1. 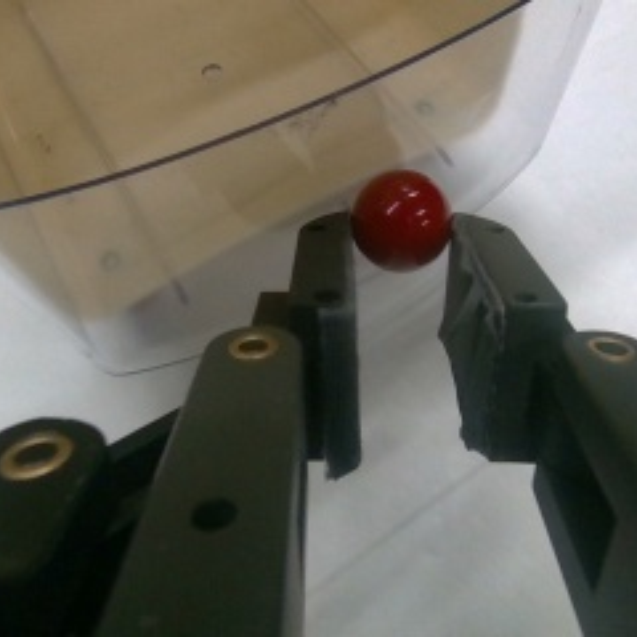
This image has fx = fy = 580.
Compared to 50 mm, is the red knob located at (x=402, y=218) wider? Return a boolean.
False

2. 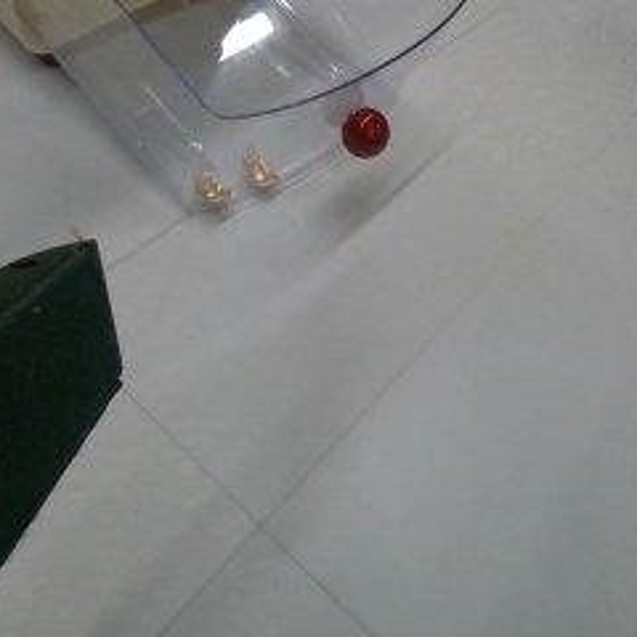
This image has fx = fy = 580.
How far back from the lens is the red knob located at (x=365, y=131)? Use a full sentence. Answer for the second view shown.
From the lens, the red knob located at (x=365, y=131) is about 198 mm away.

